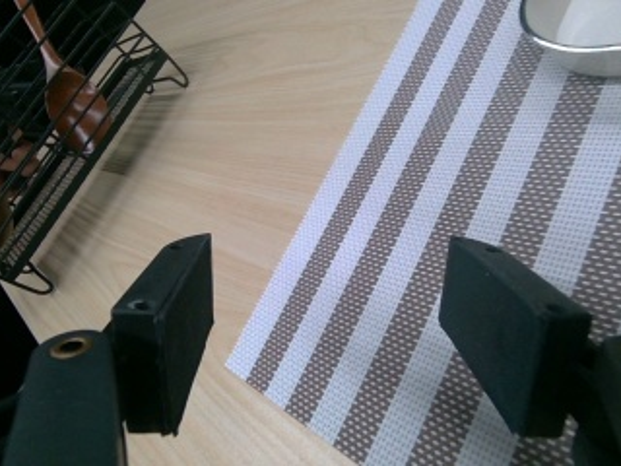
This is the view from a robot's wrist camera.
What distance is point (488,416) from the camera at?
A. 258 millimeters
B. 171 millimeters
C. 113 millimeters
C
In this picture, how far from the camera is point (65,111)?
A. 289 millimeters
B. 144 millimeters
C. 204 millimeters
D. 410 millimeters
A
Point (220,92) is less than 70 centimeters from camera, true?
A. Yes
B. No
A
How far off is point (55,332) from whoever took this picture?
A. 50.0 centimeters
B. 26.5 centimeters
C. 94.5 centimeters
B
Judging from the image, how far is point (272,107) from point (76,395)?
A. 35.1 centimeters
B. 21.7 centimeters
B
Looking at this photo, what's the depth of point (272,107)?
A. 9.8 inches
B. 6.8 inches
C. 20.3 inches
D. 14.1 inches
A
